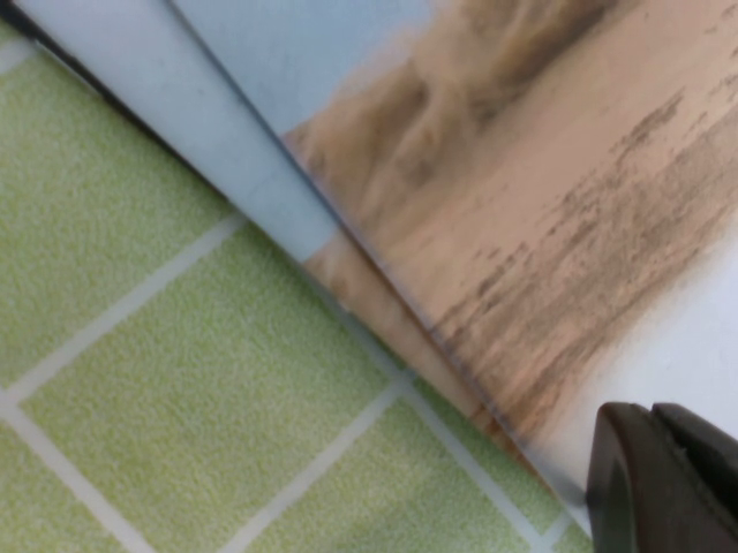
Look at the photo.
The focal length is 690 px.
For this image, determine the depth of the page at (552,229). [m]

0.125m

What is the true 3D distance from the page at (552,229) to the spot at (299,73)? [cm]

5.2cm

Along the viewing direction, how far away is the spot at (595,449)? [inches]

4.4in

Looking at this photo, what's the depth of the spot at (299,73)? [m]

0.113m

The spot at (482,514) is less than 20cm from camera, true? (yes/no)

Yes

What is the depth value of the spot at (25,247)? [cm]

10.4cm

